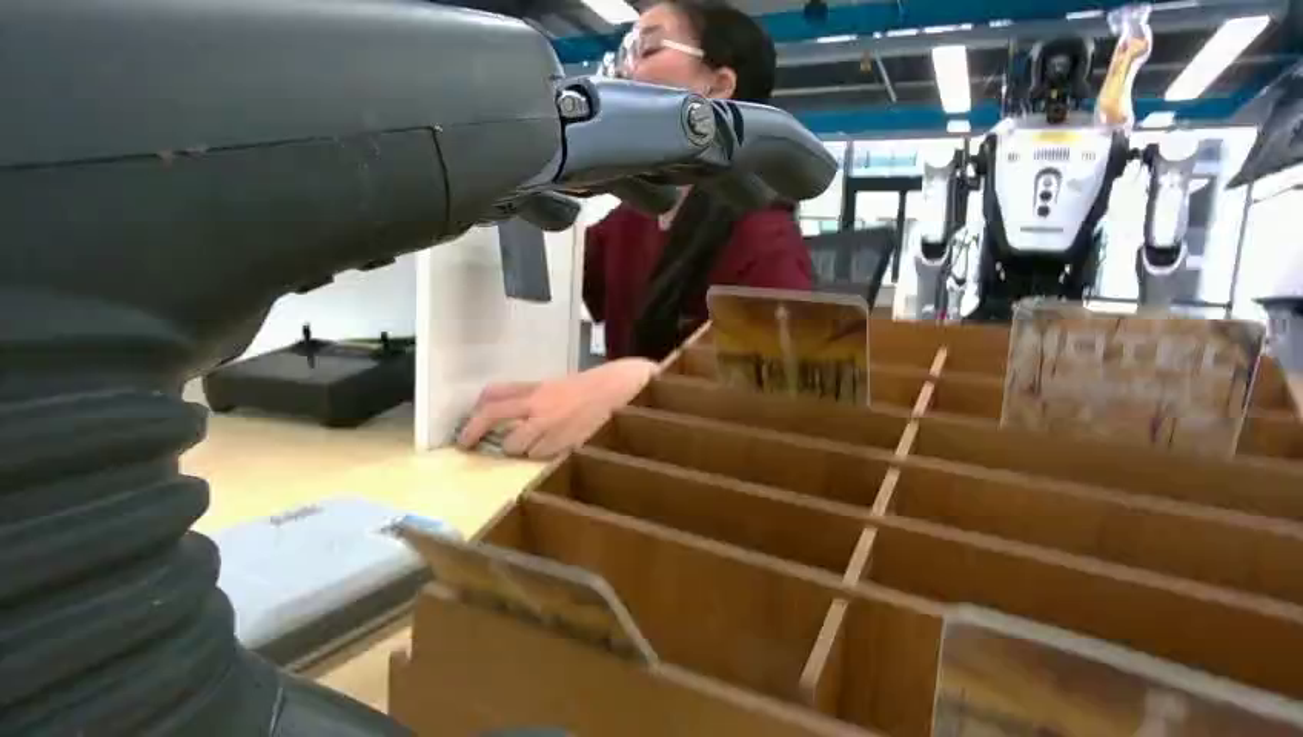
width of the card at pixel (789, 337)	5.0cm.
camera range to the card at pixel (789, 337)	21.2cm.
